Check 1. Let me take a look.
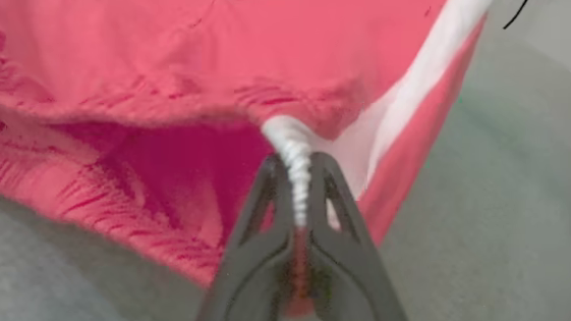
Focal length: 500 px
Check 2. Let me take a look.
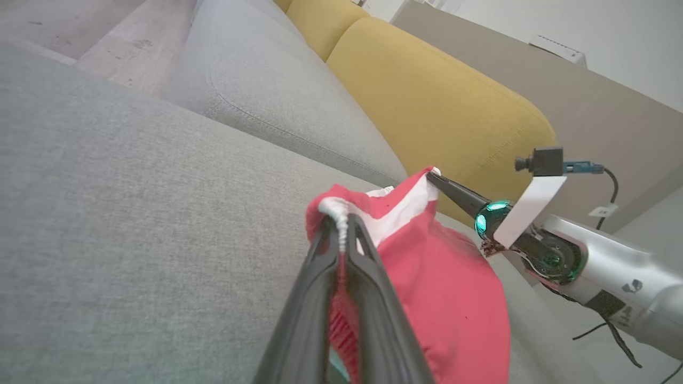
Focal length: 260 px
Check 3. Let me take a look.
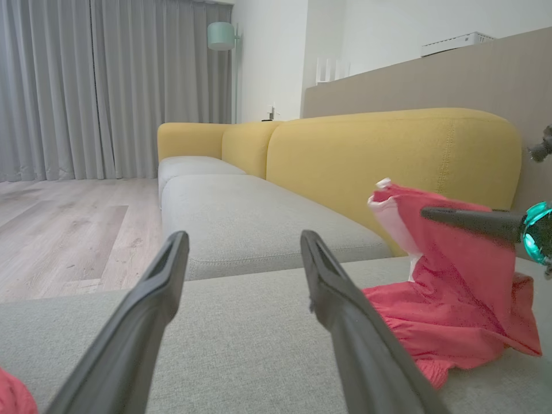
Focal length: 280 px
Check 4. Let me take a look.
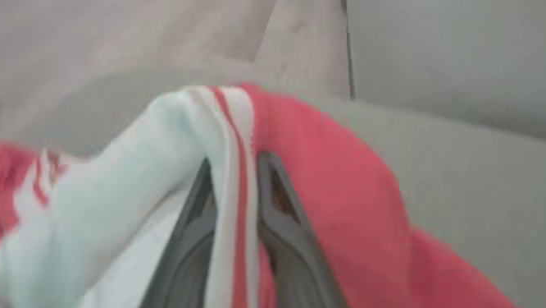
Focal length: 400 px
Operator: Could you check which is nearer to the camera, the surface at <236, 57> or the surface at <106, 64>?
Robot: The surface at <106, 64>.
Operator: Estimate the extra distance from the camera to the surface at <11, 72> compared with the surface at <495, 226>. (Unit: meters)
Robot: 0.682 m.
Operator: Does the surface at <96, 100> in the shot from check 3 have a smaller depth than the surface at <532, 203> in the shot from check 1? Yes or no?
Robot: No.
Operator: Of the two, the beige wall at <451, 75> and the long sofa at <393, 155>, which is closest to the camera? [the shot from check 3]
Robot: The long sofa.
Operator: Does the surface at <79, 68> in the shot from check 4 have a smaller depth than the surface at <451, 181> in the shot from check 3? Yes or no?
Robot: No.
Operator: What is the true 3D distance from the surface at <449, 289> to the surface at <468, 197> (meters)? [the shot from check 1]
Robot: 0.073 m.
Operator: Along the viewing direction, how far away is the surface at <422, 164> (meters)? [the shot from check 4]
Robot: 0.295 m.
